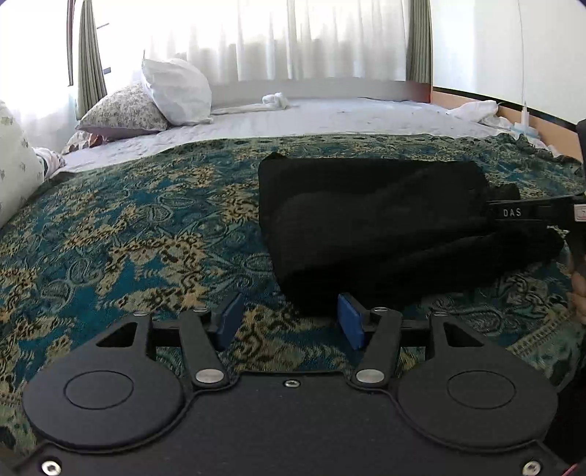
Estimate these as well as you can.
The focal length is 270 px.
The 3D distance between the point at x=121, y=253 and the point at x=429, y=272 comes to 28.0 centimeters.
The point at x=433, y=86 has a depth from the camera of 145.3 centimeters.
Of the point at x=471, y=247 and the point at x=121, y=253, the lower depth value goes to the point at x=471, y=247.
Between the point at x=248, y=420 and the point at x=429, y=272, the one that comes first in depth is the point at x=248, y=420.
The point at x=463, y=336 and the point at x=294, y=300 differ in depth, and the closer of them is the point at x=463, y=336.
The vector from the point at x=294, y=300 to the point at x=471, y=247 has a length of 13.4 centimeters.
